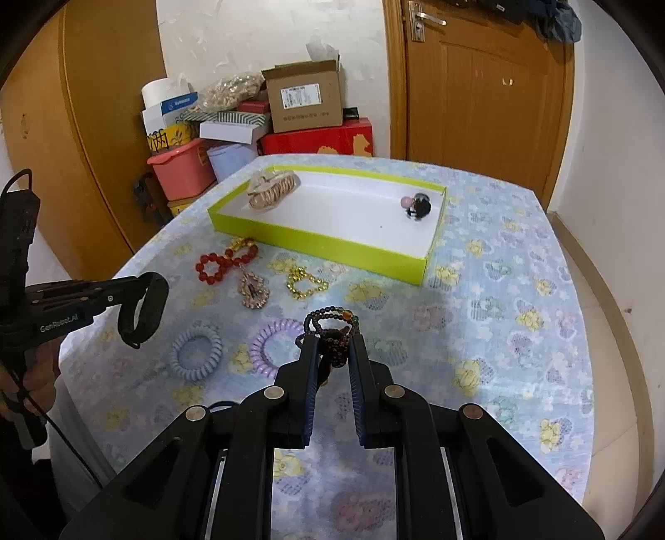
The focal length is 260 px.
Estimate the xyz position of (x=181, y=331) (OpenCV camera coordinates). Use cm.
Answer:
(-14.3, 5.1, 21.1)

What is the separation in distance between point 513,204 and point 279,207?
14.13 inches

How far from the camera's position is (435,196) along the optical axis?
0.298m

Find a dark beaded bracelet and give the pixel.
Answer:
(333, 328)

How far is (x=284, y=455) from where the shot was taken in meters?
0.135

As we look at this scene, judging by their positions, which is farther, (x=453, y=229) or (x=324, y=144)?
(x=324, y=144)

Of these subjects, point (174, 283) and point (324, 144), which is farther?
point (324, 144)

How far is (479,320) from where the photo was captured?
0.625 feet

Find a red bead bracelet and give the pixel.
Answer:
(225,262)

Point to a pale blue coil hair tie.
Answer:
[195, 353]

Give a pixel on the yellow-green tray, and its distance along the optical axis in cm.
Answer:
[316, 243], 24.7 cm

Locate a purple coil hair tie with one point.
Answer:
(274,341)

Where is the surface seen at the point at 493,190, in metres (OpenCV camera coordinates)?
(0.270, -0.148, 0.347)

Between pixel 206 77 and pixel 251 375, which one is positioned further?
pixel 206 77

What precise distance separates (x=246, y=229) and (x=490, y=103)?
107.0cm

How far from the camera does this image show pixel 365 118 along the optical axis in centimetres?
85.2

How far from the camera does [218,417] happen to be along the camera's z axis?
6.5cm

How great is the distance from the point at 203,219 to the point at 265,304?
0.733 feet

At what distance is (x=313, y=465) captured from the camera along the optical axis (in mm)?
130

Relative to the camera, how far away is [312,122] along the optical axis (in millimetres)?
765

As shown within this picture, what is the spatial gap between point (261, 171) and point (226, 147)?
53.9 centimetres

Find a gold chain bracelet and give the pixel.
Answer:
[306,283]

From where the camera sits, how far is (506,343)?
170 millimetres
